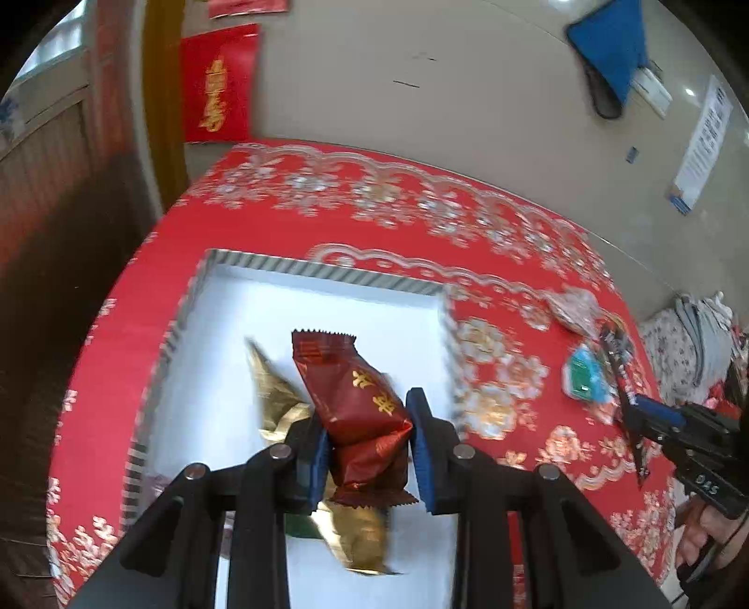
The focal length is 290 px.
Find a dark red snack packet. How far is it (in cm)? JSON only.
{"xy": [368, 424], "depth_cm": 9.0}
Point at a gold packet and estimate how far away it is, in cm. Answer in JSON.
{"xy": [355, 533], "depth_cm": 13.2}
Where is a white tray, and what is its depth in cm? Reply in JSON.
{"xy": [206, 417], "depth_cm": 18.3}
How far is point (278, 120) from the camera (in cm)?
44.5
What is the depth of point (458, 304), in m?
0.307
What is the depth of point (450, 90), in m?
0.386
